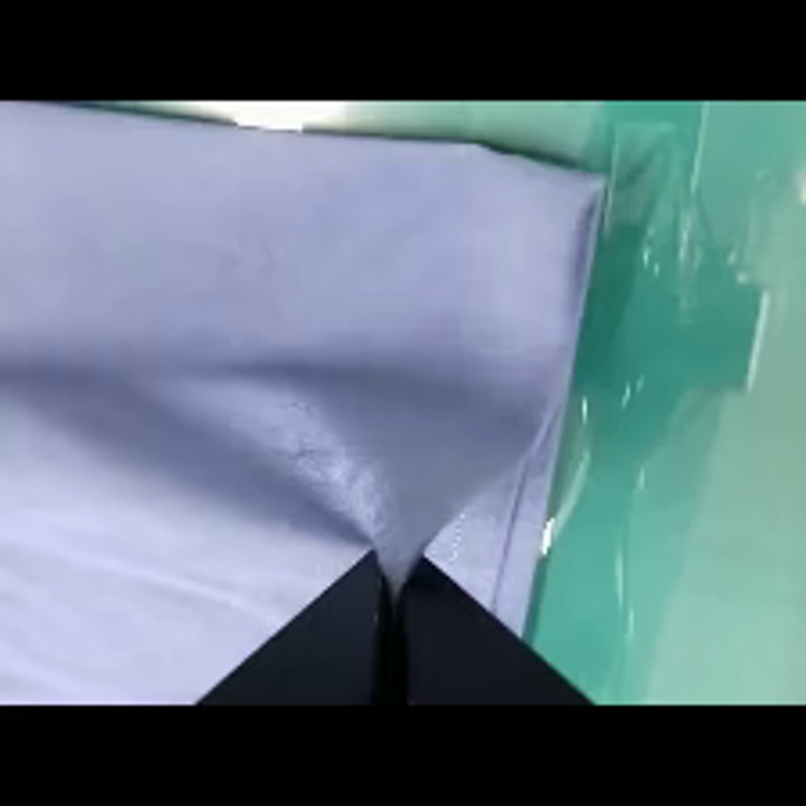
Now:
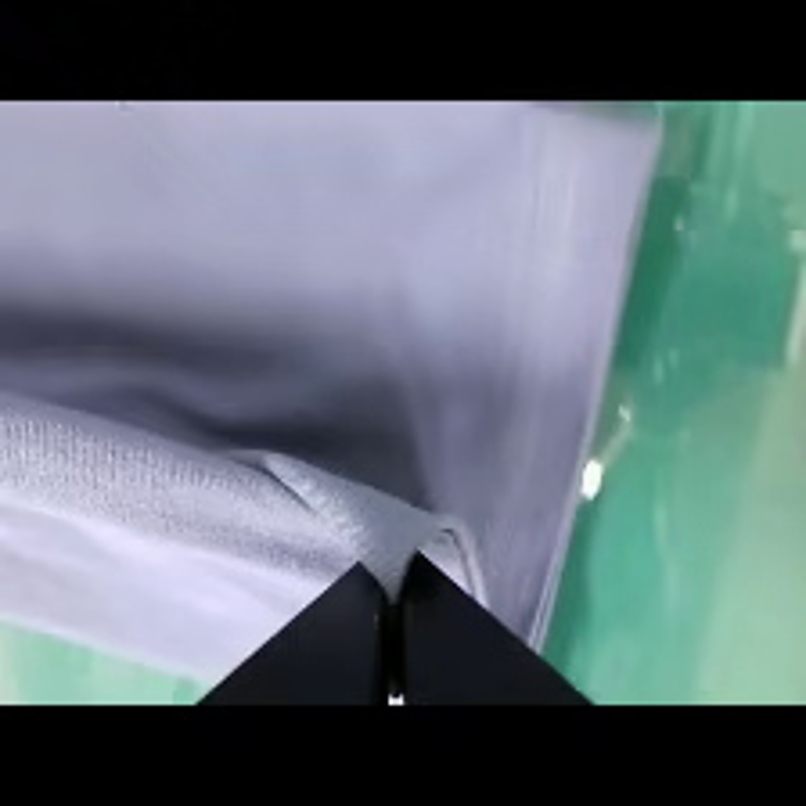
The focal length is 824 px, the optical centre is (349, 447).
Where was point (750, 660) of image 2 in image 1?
out of view
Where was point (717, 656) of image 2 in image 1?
out of view
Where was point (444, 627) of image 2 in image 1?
on the gripper
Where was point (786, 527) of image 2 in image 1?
out of view
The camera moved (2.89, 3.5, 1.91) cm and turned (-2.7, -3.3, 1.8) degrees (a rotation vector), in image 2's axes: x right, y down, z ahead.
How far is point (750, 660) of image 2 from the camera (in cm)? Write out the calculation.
Match in image 1: out of view, so can't triangulate
Depth by eye ~ 23.9 cm
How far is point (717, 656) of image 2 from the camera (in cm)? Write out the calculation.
Match in image 1: out of view, so can't triangulate
Depth by eye ~ 24.1 cm
